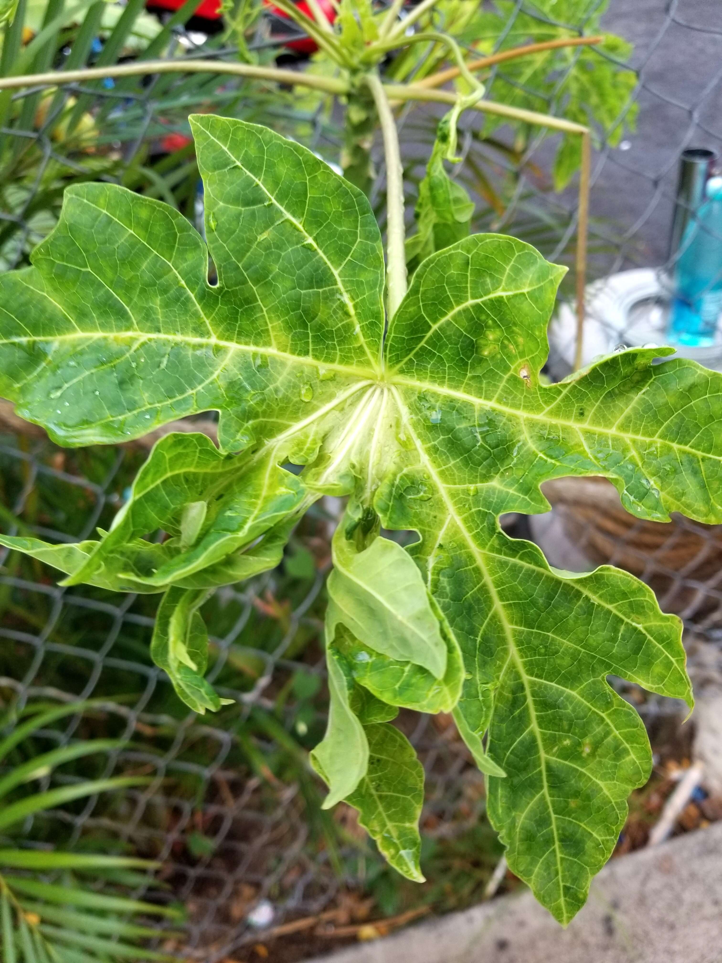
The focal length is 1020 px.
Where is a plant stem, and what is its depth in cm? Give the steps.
Position in the image: (391, 196)
Opposite edges: (375, 73), (393, 316)
Apparent size = sqrt((393 - 375)^2 + (316 - 73)^2) = 244 px
Physical size: about 10.8 cm
Distance = focal length * physical size / apparent size = 1020 * 10.8 / 244 = 45.1 cm
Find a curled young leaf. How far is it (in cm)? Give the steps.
Position in the image: (340, 735)
Opposite edges: (326, 639), (340, 800)
Apparent size = sqrt((340 - 326)^2 + (800 - 639)^2) = 162 px
Physical size: about 6.0 cm
Distance = focal length * physical size / apparent size = 1020 * 6.0 / 162 = 37.8 cm
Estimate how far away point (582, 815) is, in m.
0.427
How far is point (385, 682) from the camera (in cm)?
38.0
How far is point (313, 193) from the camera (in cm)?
40.9
